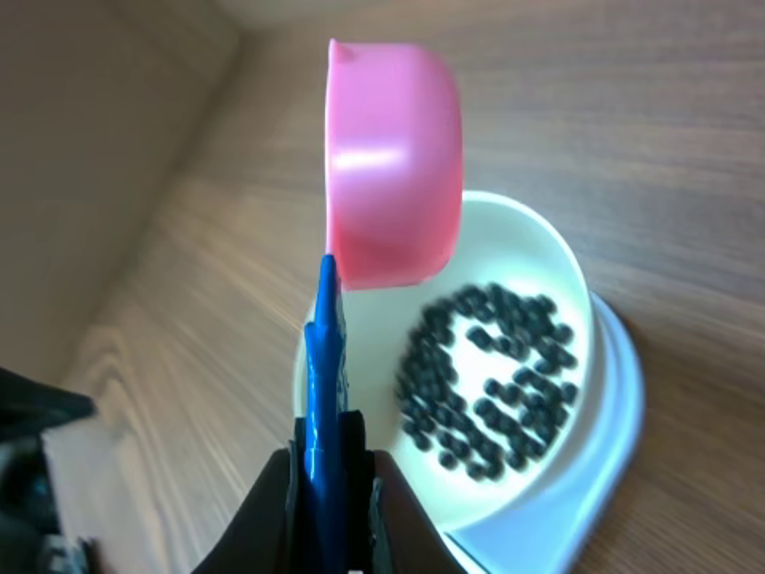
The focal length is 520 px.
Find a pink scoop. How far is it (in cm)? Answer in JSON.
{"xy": [392, 93], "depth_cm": 12.5}
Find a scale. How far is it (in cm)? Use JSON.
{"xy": [526, 539], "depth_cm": 25.7}
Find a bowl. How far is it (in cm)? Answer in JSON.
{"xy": [512, 252], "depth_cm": 27.9}
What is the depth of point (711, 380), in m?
0.25
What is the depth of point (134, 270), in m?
0.86
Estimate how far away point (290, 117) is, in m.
0.67
